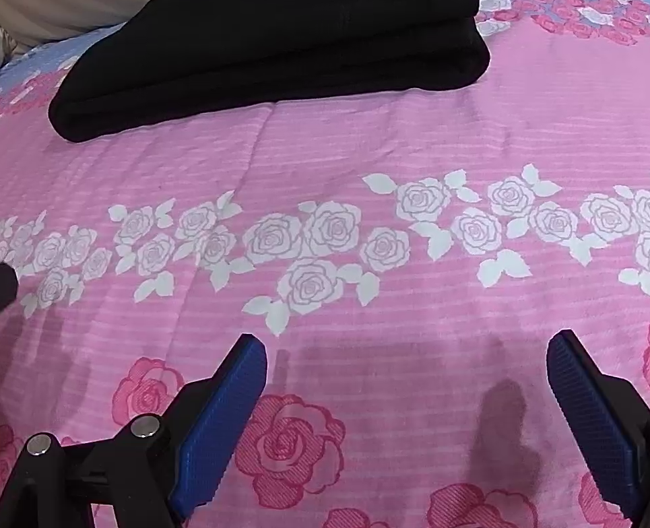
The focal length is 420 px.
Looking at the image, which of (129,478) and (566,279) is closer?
(129,478)

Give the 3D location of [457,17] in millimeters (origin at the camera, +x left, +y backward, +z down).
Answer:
(-68, -194, -136)

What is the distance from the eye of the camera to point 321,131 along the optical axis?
0.221m

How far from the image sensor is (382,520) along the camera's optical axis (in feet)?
0.350

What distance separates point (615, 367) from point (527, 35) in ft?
0.889

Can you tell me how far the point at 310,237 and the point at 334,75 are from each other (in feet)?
0.382

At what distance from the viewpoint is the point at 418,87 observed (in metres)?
0.232

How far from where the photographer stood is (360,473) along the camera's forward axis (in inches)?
4.60

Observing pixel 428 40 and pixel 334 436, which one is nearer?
pixel 334 436

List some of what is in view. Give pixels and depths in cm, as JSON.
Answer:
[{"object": "bedspread", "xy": [541, 128], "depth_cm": 19.3}]

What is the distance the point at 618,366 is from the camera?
11.5 cm

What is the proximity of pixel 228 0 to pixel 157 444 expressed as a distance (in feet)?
1.026

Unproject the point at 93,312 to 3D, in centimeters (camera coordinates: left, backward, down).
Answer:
(10.9, -17.3, 2.4)

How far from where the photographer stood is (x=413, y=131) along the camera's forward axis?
206mm

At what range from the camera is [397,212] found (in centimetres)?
17.3

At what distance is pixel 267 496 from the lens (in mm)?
117

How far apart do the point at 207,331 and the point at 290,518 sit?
76 millimetres
